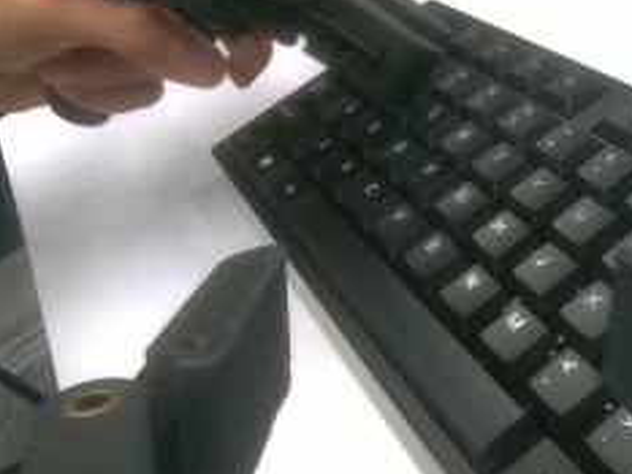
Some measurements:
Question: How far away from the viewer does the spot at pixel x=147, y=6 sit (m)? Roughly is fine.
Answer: 0.21 m

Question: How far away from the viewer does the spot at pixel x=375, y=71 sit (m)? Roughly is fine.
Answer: 0.19 m

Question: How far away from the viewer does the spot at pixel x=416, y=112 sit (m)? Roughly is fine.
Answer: 0.22 m

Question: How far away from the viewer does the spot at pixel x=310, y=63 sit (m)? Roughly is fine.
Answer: 0.32 m

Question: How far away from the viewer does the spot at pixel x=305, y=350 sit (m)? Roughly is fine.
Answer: 0.20 m

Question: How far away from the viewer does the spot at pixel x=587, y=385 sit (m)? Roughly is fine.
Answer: 0.13 m

